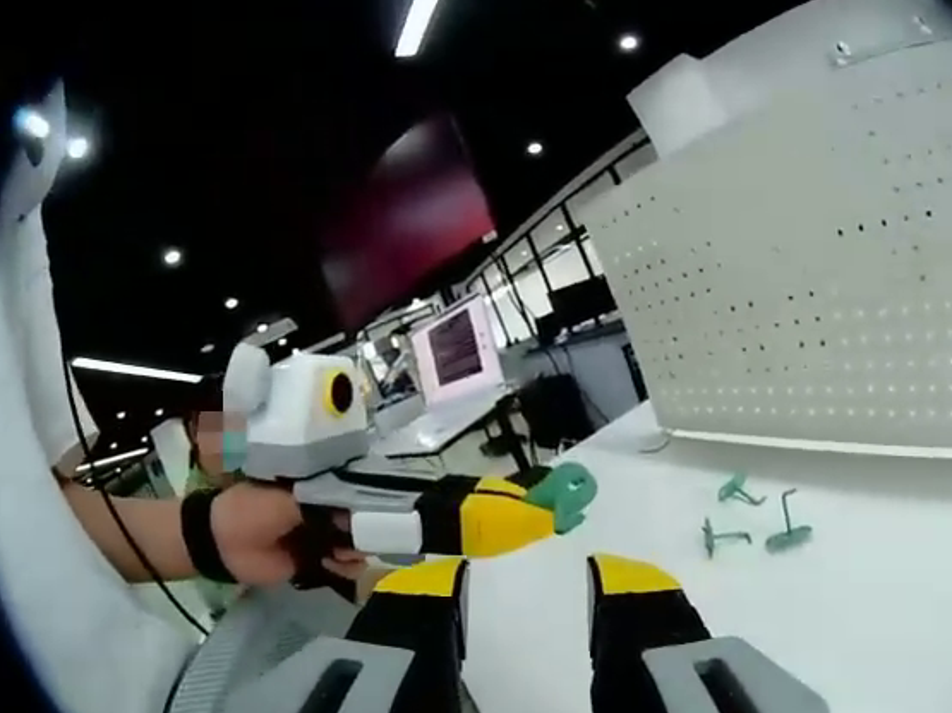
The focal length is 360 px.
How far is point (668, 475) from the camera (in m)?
0.43
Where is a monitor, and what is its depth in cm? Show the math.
Position in the image: (455, 343)
Edges: (444, 312), (466, 393)
Size in the image = sqrt((466 - 444)**2 + (393 - 312)**2) = 84 px
Actual size ~ 21.7 cm
Distance = focal length * actual size / size in the image = 360 * 21.7 / 84 = 93.0 cm
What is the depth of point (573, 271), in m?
4.82
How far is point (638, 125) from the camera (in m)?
2.95
